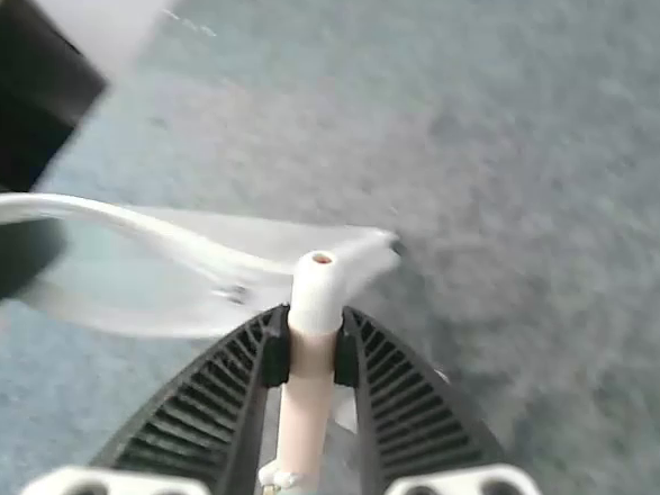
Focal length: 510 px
Q: So how far is the point at (18, 449) from the point at (342, 456), in centimetres? Digits only.
A: 25.3
Q: Estimate the camera's range to the point at (404, 16). Measure in centimetres. Digits only.
A: 41.6
Q: Quick one: depth of the point at (120, 191), in centimetres? Digits only.
A: 46.5
Q: Say how much deeper the point at (313, 3) sits than the point at (18, 449). Measure in centimetres. Digits only.
A: 10.3
